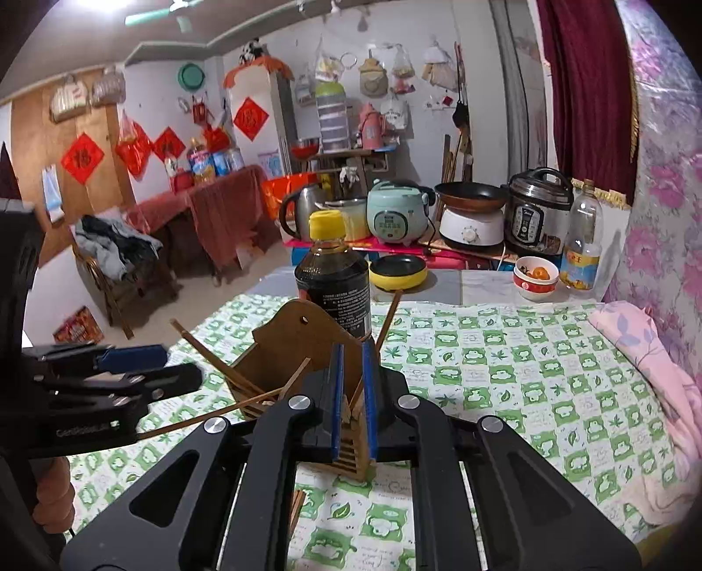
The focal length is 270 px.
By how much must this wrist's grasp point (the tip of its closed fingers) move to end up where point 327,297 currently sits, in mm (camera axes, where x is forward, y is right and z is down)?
(114, -22, -22)

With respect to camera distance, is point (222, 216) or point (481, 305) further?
point (222, 216)

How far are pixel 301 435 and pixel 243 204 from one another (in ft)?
6.802

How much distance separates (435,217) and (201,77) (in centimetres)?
304.2

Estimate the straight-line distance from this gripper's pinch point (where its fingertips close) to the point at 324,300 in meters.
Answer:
0.119

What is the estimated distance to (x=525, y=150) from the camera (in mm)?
1608

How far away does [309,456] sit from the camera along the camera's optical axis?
0.215ft

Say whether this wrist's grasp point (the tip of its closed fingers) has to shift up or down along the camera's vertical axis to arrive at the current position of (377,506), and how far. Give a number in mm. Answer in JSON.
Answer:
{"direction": "down", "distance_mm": 204}

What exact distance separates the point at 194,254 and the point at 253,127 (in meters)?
1.351

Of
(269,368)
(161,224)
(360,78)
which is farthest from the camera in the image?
(360,78)

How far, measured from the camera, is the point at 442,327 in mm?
489

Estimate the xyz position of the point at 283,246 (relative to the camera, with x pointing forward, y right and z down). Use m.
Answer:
(2.325, -0.604, -0.306)

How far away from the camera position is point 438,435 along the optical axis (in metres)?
0.062

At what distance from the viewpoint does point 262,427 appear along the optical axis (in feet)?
0.214

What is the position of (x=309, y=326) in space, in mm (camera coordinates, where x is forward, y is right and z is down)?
(245, -39, 42)

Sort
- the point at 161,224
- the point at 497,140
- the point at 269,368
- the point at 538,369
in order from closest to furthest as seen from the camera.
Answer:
the point at 269,368 < the point at 538,369 < the point at 161,224 < the point at 497,140

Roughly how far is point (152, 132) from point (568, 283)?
3055 mm

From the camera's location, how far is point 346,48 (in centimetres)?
174.6

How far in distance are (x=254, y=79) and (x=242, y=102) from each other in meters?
0.257

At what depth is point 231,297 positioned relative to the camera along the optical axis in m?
1.699

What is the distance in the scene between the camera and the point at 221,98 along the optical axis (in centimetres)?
226.1

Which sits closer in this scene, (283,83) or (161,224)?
(161,224)

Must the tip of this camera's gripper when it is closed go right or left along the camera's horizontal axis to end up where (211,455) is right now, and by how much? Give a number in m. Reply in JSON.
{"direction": "left", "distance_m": 0.038}

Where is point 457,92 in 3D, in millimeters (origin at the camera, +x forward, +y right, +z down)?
(1700, 867, -1540)

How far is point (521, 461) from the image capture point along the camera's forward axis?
4.9cm

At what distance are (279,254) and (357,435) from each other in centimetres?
211.3

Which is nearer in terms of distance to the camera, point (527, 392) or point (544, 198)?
point (527, 392)
